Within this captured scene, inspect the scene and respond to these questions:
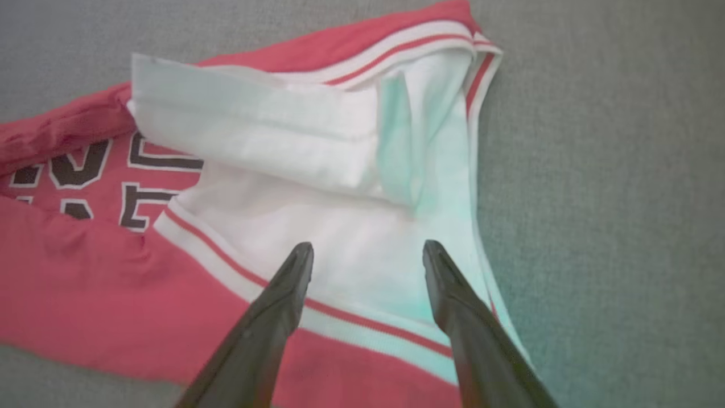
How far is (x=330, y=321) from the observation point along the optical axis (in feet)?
0.368

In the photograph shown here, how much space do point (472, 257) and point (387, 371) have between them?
2.24 inches

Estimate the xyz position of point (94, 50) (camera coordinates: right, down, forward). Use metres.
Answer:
(-0.186, -0.107, 0.194)

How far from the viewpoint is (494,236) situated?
0.123 metres

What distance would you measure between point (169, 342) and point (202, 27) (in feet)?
0.609

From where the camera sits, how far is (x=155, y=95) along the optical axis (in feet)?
0.340

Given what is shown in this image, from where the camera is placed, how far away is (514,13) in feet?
0.524

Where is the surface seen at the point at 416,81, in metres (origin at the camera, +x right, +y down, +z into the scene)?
(0.023, -0.051, 0.122)

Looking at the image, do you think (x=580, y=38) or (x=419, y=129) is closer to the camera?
(x=419, y=129)

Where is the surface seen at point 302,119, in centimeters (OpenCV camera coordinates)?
(-2.5, -3.5, 12.1)

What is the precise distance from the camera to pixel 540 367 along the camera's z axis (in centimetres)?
10.7

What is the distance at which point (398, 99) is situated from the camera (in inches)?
4.33

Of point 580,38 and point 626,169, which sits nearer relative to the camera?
point 626,169

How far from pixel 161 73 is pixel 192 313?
0.096m

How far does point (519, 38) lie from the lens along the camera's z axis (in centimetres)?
15.4

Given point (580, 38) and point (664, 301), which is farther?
point (580, 38)

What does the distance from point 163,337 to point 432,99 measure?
6.10 inches

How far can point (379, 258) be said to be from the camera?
116 millimetres

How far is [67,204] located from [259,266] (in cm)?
12.9

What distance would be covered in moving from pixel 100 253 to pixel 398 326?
15.0 cm

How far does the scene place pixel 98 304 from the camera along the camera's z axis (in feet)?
0.428
